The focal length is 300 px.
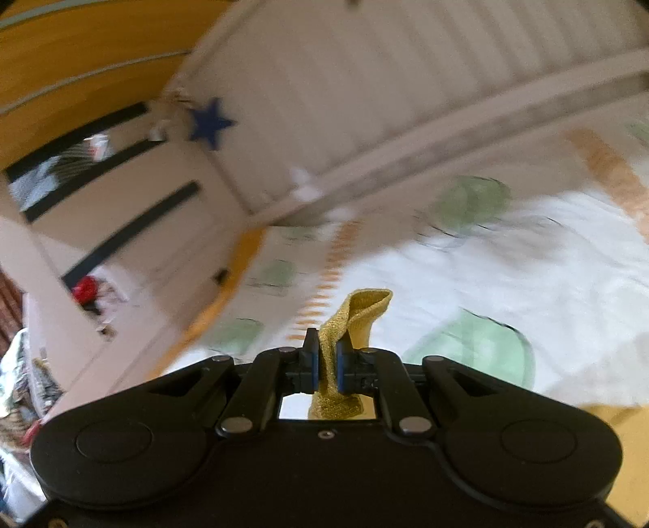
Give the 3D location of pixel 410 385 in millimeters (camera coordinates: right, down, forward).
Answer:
(22, 31, 74)

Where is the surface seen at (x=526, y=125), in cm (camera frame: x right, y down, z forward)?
(62.7, -44.9, 73.5)

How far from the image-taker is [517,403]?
5.7 centimetres

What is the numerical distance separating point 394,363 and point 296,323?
738 mm

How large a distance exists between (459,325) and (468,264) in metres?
0.167

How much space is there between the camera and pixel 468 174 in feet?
2.728

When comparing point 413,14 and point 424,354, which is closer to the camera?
point 424,354

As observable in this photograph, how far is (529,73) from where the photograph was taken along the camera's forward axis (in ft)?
2.085

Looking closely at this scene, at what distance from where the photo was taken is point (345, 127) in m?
1.001

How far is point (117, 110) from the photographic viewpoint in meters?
0.898

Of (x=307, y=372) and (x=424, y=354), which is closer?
(x=307, y=372)

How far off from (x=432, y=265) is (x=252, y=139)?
91.2 centimetres

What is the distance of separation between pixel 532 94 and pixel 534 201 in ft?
1.250

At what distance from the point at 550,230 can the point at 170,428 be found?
66.0 cm

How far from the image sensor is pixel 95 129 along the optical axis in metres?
0.842

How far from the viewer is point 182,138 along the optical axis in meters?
1.172

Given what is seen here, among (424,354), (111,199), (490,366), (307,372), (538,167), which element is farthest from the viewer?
(111,199)

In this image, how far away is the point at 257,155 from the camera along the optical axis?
1197 millimetres

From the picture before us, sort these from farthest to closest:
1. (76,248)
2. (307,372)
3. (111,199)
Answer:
(111,199), (76,248), (307,372)

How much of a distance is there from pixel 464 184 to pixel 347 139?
0.449 m

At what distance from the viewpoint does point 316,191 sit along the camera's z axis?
1152 mm

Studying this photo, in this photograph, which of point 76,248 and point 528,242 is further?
point 76,248

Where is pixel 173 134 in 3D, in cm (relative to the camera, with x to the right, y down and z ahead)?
(-69.0, -59.4, 113.7)
